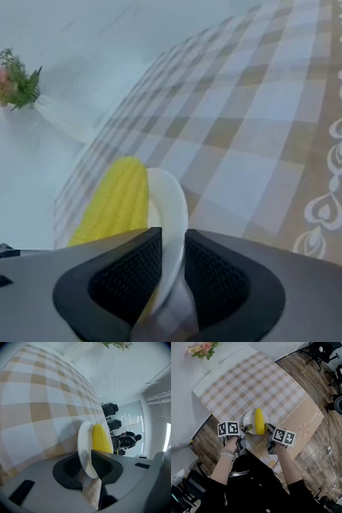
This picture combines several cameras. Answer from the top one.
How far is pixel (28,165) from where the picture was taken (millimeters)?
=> Approx. 528 mm
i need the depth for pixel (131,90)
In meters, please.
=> Approx. 0.467 m
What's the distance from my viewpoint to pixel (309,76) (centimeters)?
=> Approx. 9.4 cm
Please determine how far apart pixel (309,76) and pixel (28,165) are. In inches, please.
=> Approx. 29.8 in
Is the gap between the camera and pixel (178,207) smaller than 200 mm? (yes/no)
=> Yes
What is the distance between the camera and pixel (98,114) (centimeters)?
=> Approx. 58.2 cm
